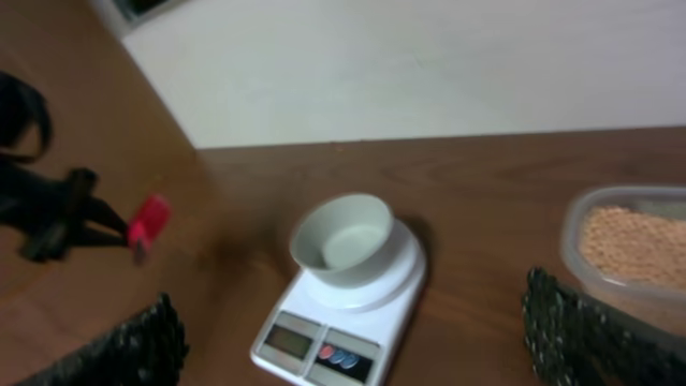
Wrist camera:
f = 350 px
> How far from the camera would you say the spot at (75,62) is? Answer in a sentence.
The camera sees the spot at (75,62) at a depth of 82.5 cm.
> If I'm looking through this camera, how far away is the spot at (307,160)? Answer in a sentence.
The distance between the camera and the spot at (307,160) comes out to 74.3 cm.
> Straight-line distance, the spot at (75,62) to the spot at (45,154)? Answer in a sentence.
A string stretched from the spot at (75,62) to the spot at (45,154) would measure 23.3 cm.
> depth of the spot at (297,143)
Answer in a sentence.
The z-distance from the camera to the spot at (297,143) is 83.0 cm.
